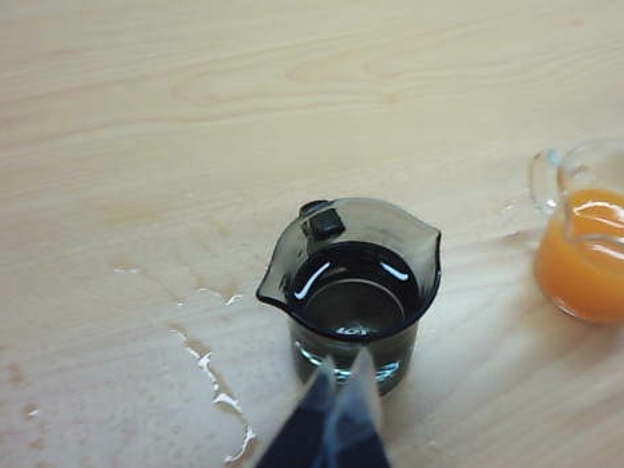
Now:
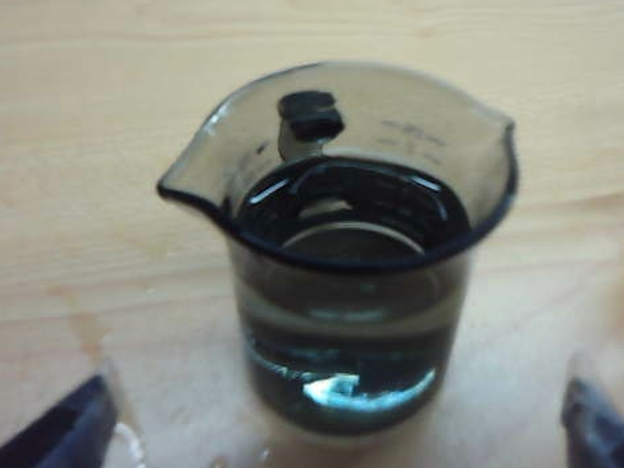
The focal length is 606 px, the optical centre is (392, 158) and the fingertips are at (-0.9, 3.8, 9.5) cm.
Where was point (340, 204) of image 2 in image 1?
[344, 271]
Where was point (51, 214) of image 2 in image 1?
[156, 275]
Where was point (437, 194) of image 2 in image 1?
[401, 267]
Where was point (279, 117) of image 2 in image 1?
[309, 230]
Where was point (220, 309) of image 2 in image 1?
[274, 332]
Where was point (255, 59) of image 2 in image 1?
[267, 133]
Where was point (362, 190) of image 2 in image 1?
[356, 263]
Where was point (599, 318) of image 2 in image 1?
[501, 321]
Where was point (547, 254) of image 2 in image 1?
[472, 280]
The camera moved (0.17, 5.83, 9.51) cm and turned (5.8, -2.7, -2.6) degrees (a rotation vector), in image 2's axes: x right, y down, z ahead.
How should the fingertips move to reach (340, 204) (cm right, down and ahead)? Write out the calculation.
Same point in image 1: (344, 271)
Lens distortion: small
Corrected for the turn = (344, 271) rotated by (-5.8, 2.7, 2.6) degrees = (365, 334)
Disparity in y = 334 - 204 = 130 px
Pixels from centre = 334 - 158 = 176 px
Depth = (focal length * move down - pixels from centre * move ahead) / disparity = (606 * 5.83 - 176 * 9.51) / 130 = (3532.98 - 1673.76) / 130 = 1859.22 / 130 = 14.3 cm
Right of the camera = (x - centre x) * depth / focal length = (340 - 392) * 14.3 / 606 = -1.2 cm
Down from the camera = (y - centre y) * depth / focal length = (204 - 158) * 14.3 / 606 = 1.1 cm
Offset = (right, down, depth) - fingertips = (-1.2, 1.1, 14.3) - (-0.9, 3.8, 9.5) = (-0.3, -2.7, 4.8) cm
Between the fingers? no
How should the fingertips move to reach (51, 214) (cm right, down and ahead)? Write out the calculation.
Same point in image 1: (156, 275)
Lens distortion: small
Corrected for the turn = (156, 275) rotated by (-5.8, 2.7, 2.6) degrees = (177, 327)
Disparity in x = 177 - 51 = 126 px
Pixels from centre = 177 - 392 = -215 px
Depth = (focal length * move right - pixels from centre * move ahead) / disparity = (606 * 0.17 - (-215) * 9.51) / 126 = (103.02 - (-2044.65)) / 126 = 2147.67 / 126 = 17.0 cm
Right of the camera = (x - centre x) * depth / focal length = (51 - 392) * 17.0 / 606 = -9.6 cm
Down from the camera = (y - centre y) * depth / focal length = (214 - 158) * 17.0 / 606 = 1.6 cm
Offset = (right, down, depth) - fingertips = (-9.6, 1.6, 17.0) - (-0.9, 3.8, 9.5) = (-8.7, -2.2, 7.5) cm
Between the fingers? no
